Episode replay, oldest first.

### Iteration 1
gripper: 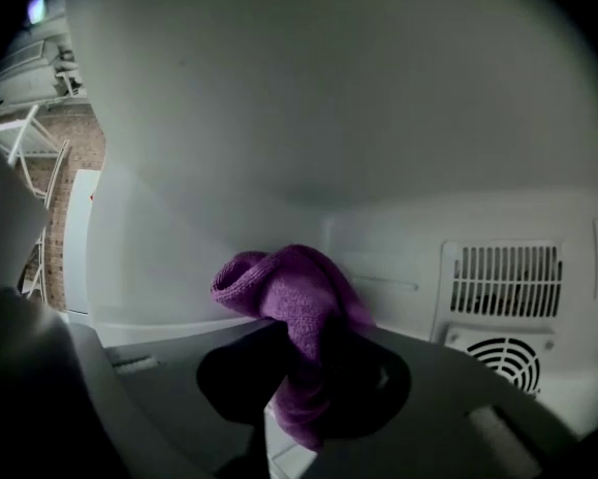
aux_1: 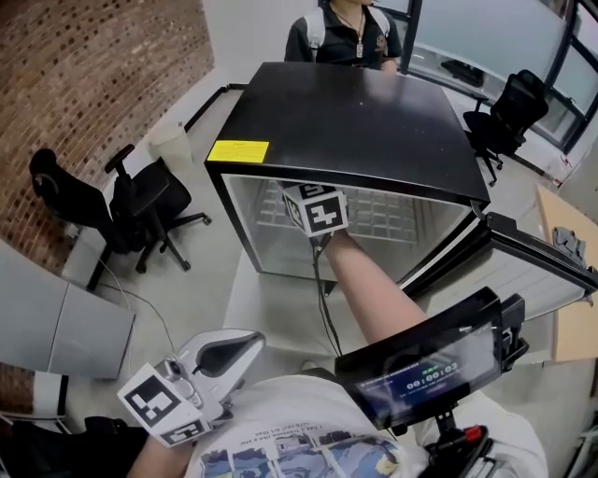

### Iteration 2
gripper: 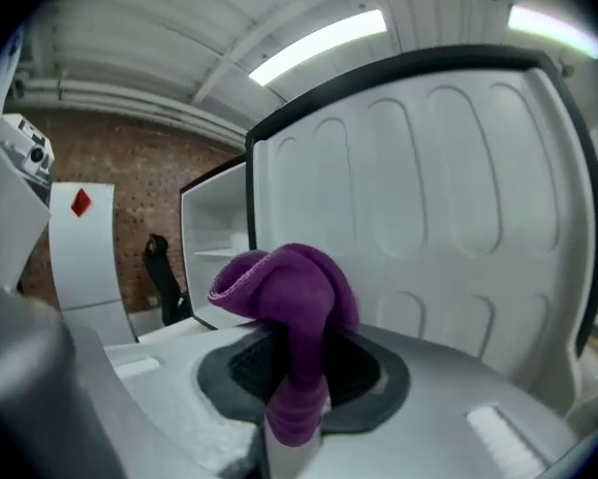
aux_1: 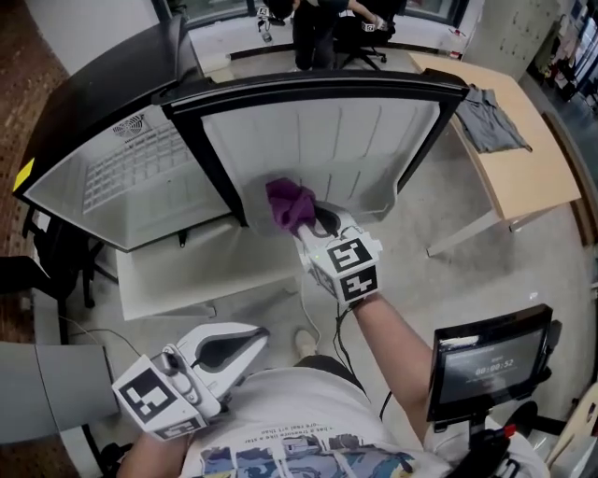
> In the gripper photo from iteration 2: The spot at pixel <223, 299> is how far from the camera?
About 9.5 centimetres
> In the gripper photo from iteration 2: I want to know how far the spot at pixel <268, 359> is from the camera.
About 7.1 centimetres
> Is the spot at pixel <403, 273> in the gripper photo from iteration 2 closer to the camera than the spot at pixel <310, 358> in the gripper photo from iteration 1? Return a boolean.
False
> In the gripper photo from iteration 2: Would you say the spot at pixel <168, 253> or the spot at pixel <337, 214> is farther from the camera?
The spot at pixel <168, 253>
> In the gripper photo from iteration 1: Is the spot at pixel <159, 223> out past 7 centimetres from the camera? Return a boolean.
True
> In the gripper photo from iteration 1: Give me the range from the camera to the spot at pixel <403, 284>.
About 10.6 centimetres
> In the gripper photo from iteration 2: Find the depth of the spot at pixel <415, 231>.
About 10.0 centimetres
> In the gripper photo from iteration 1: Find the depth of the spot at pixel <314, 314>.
About 8.1 centimetres
